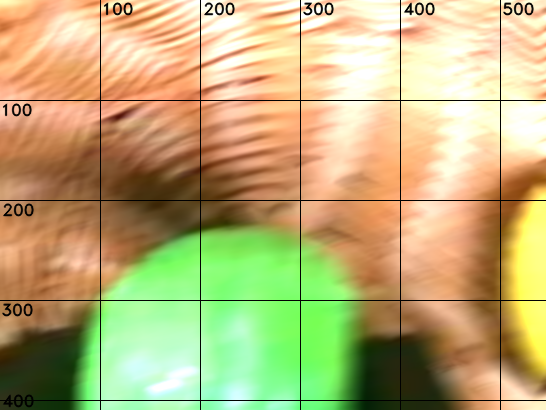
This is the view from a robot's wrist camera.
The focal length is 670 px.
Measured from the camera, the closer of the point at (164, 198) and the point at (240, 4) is the point at (240, 4).
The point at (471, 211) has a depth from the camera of 187 millimetres.
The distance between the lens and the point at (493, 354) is 191 millimetres.
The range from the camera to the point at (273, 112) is 181 millimetres.
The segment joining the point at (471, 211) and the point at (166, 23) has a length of 98 millimetres.
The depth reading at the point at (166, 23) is 154 millimetres.
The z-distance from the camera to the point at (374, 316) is 192 millimetres.
